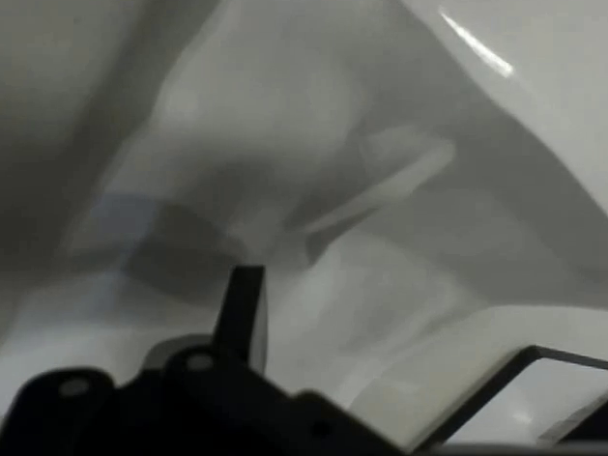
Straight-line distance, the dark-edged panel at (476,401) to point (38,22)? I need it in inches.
8.1 in

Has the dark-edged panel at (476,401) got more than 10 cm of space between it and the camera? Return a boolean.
true

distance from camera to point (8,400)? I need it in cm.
17.3 cm

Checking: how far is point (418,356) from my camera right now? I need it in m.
0.227 m

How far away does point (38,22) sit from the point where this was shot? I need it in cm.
11.2 cm

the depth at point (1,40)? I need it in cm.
11.2 cm

